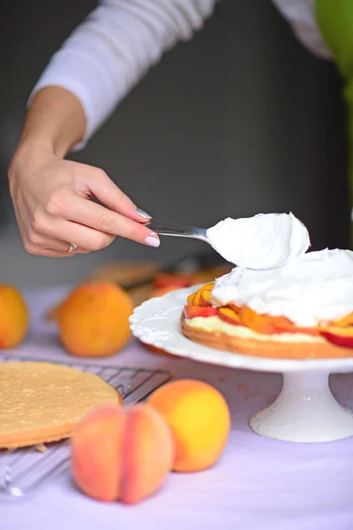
**Question:** How far is the metal spoon at pixel x=186, y=233 located from point x=285, y=349?
A. 14.6 centimeters
B. 9.2 centimeters
**Answer:** A

**Question:** How far away does the metal spoon at pixel x=186, y=233 sit from the point where this was shot?
A. 82.0 centimeters
B. 14.0 centimeters
C. 25.3 centimeters
D. 45.5 centimeters
**Answer:** A

**Question:** How far does the camera sit from point x=285, y=349?
A. 72.5 centimeters
B. 154.2 centimeters
**Answer:** A

**Question:** Which one is more distant from the lens: point x=242, y=277 or point x=46, y=148?
A. point x=242, y=277
B. point x=46, y=148
**Answer:** B

**Question:** What's the 3D distance point x=46, y=148 to point x=131, y=393?
A. 11.8 centimeters
B. 16.7 centimeters
C. 23.7 centimeters
D. 8.4 centimeters
**Answer:** C

